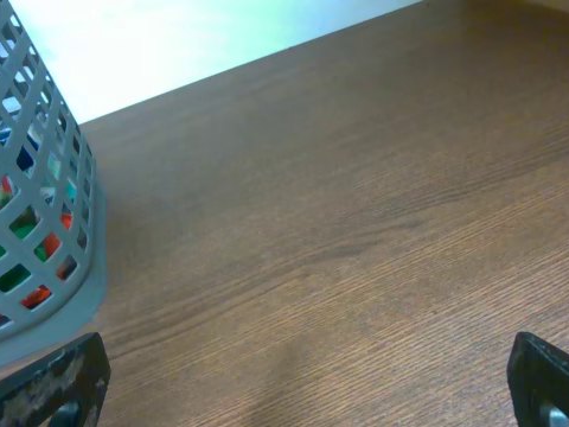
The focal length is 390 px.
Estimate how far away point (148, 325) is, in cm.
27.9
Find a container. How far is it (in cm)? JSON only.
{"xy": [55, 314], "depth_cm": 27.4}
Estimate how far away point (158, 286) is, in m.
0.30
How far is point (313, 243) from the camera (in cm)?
30.5
